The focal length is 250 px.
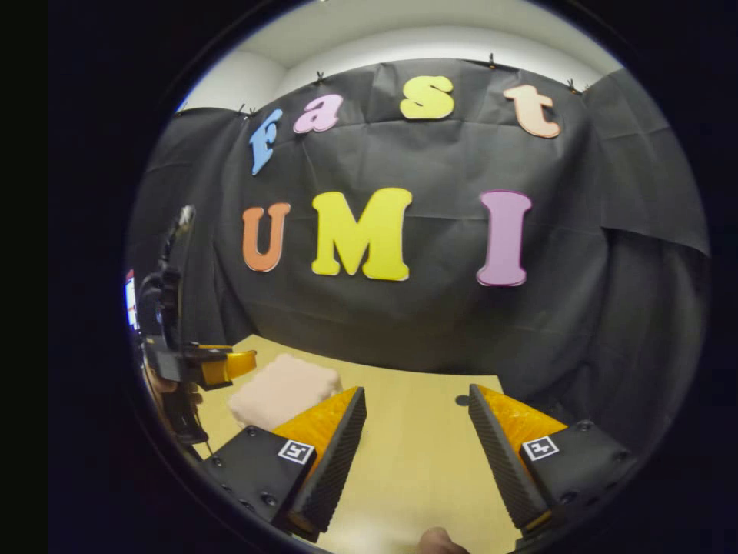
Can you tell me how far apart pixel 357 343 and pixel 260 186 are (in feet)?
2.93

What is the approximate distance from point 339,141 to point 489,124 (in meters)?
0.53

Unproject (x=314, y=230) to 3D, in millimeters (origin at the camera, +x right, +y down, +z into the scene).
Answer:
(-202, -196, 908)

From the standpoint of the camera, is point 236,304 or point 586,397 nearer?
point 586,397

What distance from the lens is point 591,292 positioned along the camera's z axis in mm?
630

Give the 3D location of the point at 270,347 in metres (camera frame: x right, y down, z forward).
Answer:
(-0.455, 0.339, 1.035)

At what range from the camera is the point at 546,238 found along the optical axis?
0.66m

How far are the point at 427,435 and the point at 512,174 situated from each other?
0.90 meters

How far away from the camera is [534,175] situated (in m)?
0.62

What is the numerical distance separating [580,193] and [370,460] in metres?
1.12

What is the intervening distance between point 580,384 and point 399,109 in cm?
143.2

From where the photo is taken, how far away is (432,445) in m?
0.48

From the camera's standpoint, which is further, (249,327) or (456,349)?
(249,327)

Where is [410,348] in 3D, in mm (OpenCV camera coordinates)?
(142, 281, 838)

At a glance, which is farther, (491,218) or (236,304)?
(236,304)

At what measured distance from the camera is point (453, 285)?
29.12 inches

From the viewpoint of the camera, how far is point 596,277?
2.031ft

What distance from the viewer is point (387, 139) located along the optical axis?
76.6 centimetres

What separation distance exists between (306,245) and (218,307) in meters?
0.72

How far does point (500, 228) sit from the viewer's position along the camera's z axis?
0.68m

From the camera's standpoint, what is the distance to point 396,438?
0.51 meters
